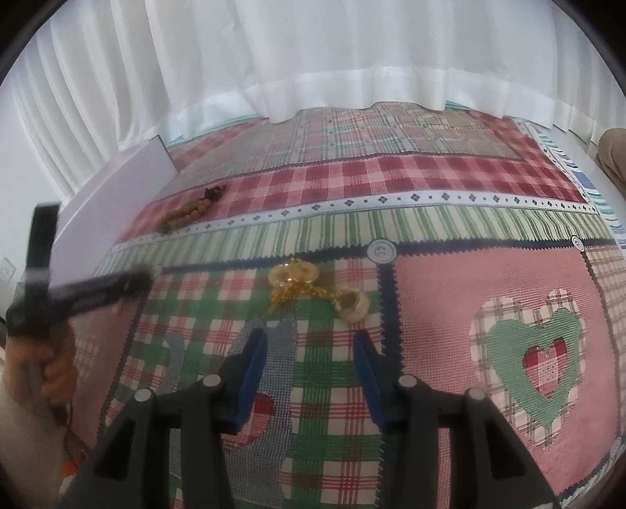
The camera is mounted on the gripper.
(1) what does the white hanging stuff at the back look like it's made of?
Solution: it looks like thin, light fabric.
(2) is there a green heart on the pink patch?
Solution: yes, there is
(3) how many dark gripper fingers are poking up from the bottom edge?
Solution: two of them
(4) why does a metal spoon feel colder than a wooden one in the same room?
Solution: metal conducts heat away from your hand faster than wood does.
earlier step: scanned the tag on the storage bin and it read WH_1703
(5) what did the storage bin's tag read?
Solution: it read WH_1703
(6) Where along the depth axis is the patchwork checked cloth at [449, 188], counting from the camera?
Solution: approx. 21.4 centimeters
